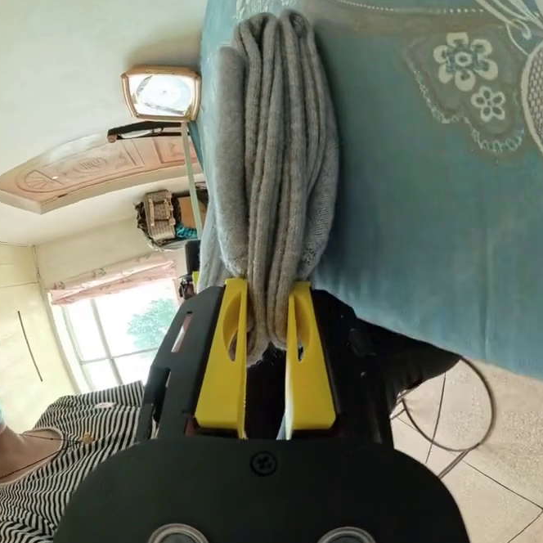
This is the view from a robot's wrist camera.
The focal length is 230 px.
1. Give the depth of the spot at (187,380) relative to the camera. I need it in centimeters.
about 6.5 centimeters
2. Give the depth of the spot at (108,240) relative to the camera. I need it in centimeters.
about 264.5 centimeters
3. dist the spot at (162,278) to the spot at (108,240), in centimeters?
about 95.6 centimeters
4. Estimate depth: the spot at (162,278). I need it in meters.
about 2.846 meters
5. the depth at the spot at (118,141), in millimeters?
about 1212 millimeters
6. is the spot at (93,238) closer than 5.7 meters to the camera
yes
